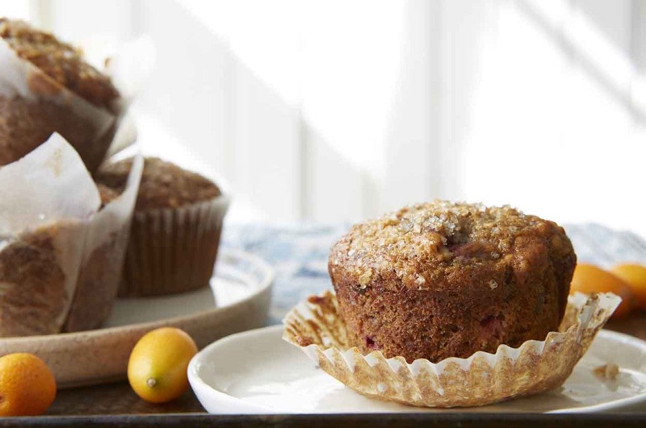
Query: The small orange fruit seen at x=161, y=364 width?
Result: Maybe 2.5 centimeters.
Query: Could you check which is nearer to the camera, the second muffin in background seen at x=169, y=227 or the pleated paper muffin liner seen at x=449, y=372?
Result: The pleated paper muffin liner, it seems.
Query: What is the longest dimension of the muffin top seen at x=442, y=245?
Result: It measures roughly 7.1 centimeters.
